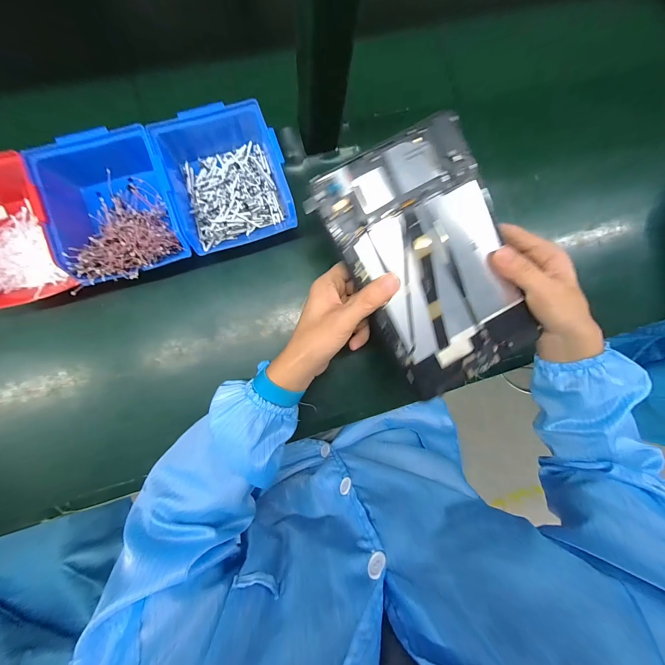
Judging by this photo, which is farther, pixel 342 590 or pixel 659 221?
pixel 659 221

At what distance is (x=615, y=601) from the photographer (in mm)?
183

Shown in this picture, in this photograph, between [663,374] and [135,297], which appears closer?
[135,297]

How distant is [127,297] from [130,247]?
0.068 metres

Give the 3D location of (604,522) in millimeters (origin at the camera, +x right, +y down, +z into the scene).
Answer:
(237, 166, 244)

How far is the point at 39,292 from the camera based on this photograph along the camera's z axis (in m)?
0.308

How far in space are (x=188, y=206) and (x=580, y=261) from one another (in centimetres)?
55.3

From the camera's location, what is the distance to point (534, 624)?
0.184 metres

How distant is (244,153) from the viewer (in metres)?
0.357

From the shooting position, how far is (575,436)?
331mm

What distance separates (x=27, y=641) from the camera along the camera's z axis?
42.5 cm

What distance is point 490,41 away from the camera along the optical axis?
513mm

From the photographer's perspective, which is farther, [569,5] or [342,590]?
[569,5]

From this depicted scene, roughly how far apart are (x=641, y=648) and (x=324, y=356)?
267 millimetres

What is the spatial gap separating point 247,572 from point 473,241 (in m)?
0.385

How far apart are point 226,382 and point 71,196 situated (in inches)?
10.50

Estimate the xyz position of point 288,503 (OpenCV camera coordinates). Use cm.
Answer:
(-5.9, 22.8, 37.4)

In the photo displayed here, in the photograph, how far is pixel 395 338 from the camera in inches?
10.81

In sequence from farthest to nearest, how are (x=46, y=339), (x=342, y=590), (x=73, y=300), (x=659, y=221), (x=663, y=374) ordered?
(x=663, y=374), (x=659, y=221), (x=46, y=339), (x=73, y=300), (x=342, y=590)

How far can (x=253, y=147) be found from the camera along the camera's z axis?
357 millimetres

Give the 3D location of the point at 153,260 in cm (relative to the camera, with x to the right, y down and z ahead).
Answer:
(-20.0, -8.1, 31.3)

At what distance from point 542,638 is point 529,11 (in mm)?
850

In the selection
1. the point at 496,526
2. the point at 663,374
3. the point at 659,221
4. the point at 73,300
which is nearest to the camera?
the point at 496,526
